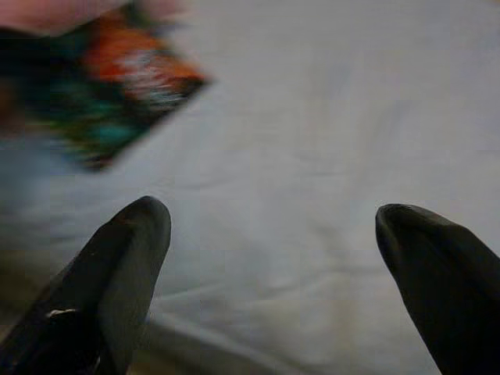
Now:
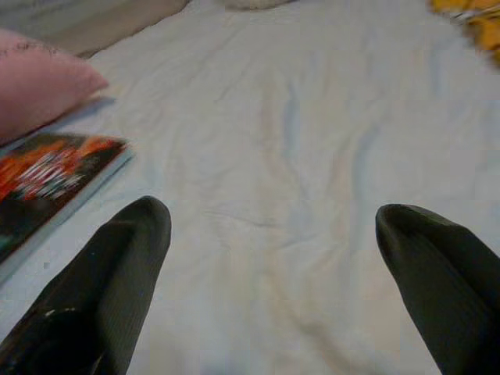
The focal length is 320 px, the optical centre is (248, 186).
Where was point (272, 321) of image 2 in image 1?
[296, 217]
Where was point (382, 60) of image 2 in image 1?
[429, 35]
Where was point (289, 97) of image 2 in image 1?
[337, 52]
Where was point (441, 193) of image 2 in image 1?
[441, 160]
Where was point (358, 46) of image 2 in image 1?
[412, 15]
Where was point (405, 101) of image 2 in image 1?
[437, 80]
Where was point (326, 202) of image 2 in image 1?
[350, 148]
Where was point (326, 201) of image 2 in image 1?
[350, 147]
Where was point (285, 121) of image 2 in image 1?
[329, 74]
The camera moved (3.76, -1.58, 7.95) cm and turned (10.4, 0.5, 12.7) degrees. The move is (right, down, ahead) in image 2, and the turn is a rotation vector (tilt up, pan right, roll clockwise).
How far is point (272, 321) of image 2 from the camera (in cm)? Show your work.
Same point in image 1: (296, 217)
Lens distortion: small
Without the rotation = (296, 217) rotated by (-10.4, -0.5, -12.7) degrees = (307, 265)
Parallax in y = 265 − 321 = -56 px
Pixels from centre = 265 − 186 = 79 px
Depth = (focal length × move down − pixels from centre × move ahead) ÷ parallax = (320 × (-1.58) − 79 × 7.95) ÷ (-56) = (-505.6 − 628.05) ÷ (-56) = -1133.65 ÷ (-56) = 20.2 cm
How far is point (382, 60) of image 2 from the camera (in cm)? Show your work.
Same point in image 1: (429, 35)
Lens distortion: small
Without the rotation = (429, 35) rotated by (-10.4, -0.5, -12.7) degrees = (384, 69)
Parallax in y = 69 − 60 = 9 px, too small to triangulate
Depth by eye ≈ 50.9 cm
